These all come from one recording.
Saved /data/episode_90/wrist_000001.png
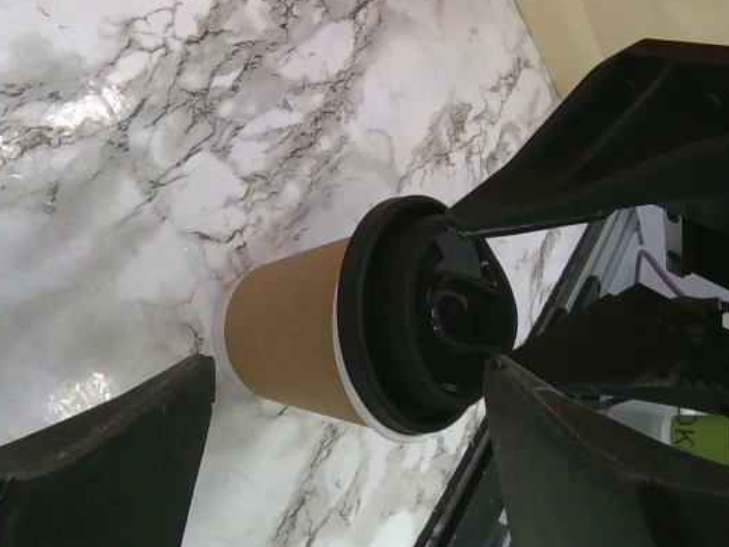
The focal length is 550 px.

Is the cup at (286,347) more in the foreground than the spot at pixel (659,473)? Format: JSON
{"result": false}
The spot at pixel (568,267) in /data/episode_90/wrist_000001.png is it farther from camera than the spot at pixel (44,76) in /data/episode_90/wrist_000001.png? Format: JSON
{"result": true}
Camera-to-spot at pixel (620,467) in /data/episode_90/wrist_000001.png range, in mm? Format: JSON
{"result_mm": 72}
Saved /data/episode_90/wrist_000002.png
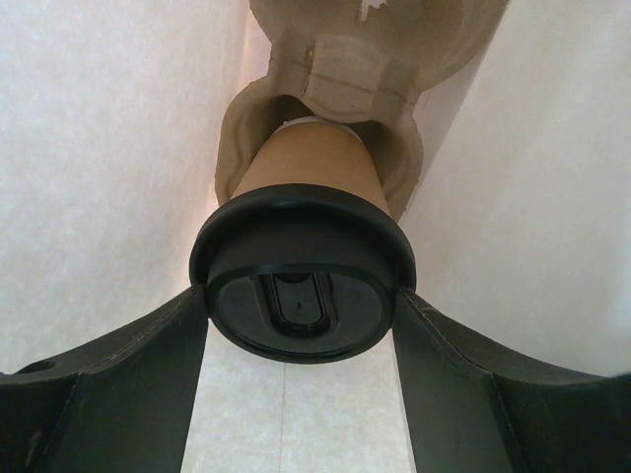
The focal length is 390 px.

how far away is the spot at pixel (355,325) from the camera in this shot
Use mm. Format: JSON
{"result_mm": 136}
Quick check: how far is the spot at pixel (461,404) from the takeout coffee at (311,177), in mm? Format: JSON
{"result_mm": 89}
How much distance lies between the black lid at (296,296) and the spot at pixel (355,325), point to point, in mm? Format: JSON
{"result_mm": 24}
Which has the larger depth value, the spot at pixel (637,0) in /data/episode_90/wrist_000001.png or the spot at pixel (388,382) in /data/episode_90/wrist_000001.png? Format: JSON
{"result": "spot at pixel (637,0) in /data/episode_90/wrist_000001.png"}
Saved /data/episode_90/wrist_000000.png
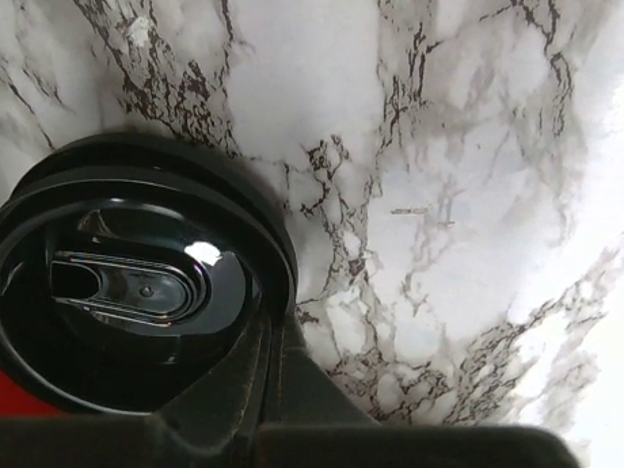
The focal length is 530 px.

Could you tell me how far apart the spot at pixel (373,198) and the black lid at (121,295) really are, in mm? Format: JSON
{"result_mm": 82}
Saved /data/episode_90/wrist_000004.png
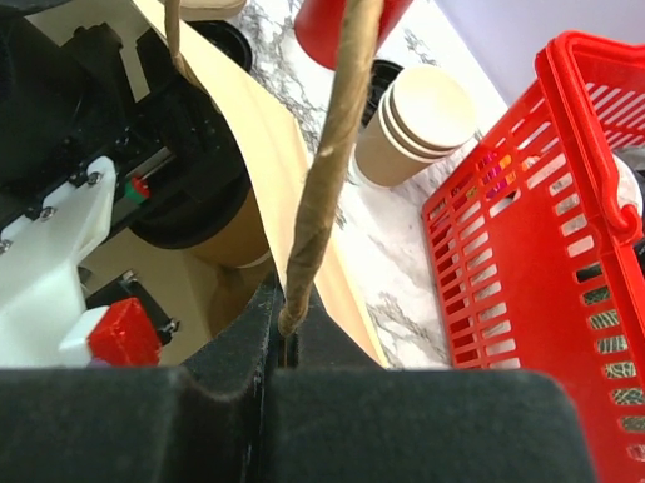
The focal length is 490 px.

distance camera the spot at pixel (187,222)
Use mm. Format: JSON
{"result_mm": 274}
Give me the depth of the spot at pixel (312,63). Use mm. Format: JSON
{"result_mm": 567}
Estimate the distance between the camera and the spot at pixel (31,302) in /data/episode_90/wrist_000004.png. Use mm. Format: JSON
{"result_mm": 128}
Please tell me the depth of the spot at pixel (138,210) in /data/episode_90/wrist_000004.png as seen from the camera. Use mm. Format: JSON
{"result_mm": 172}
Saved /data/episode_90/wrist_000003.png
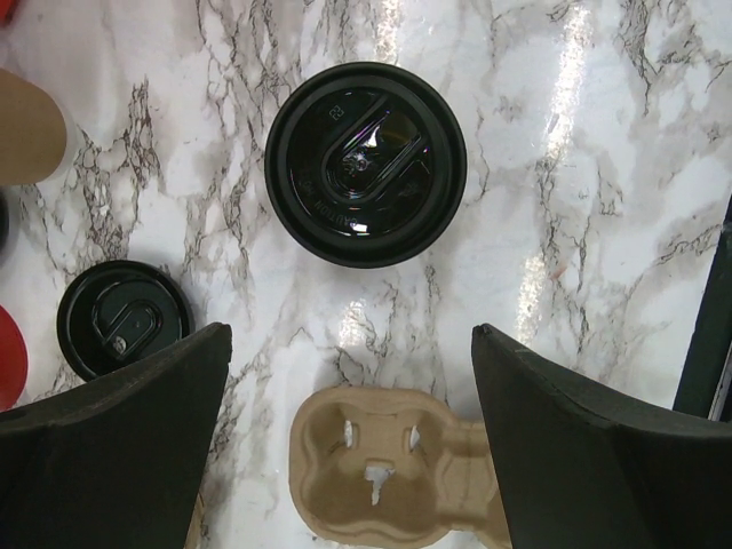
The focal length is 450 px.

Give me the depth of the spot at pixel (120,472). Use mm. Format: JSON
{"result_mm": 85}
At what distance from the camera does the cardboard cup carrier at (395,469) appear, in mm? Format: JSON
{"result_mm": 312}
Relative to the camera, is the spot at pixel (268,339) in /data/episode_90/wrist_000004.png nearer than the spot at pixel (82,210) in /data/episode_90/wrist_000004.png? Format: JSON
{"result": true}
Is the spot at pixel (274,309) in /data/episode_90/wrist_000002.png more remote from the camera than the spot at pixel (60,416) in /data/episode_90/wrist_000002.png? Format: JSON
{"result": true}
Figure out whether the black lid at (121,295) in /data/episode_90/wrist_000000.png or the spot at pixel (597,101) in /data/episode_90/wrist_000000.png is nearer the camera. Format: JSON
{"result": "spot at pixel (597,101) in /data/episode_90/wrist_000000.png"}
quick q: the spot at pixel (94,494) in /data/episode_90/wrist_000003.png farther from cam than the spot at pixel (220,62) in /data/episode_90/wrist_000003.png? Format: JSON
{"result": false}
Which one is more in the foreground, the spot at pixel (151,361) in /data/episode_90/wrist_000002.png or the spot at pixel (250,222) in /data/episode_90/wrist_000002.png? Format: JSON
{"result": "spot at pixel (151,361) in /data/episode_90/wrist_000002.png"}
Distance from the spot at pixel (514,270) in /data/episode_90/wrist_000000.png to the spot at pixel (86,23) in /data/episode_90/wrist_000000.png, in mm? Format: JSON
{"result_mm": 141}
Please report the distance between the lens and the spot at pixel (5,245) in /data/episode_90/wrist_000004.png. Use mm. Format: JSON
{"result_mm": 159}
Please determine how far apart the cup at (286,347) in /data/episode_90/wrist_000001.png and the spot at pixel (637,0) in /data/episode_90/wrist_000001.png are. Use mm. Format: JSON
{"result_mm": 491}
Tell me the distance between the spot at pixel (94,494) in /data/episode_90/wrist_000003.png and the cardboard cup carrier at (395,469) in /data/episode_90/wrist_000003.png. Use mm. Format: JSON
{"result_mm": 262}
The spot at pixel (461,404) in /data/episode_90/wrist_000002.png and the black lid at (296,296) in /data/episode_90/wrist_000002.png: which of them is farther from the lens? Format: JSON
{"result": "black lid at (296,296) in /data/episode_90/wrist_000002.png"}
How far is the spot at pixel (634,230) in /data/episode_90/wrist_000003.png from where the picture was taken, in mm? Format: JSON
{"result_mm": 278}
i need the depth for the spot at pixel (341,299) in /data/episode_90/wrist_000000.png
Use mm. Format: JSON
{"result_mm": 186}
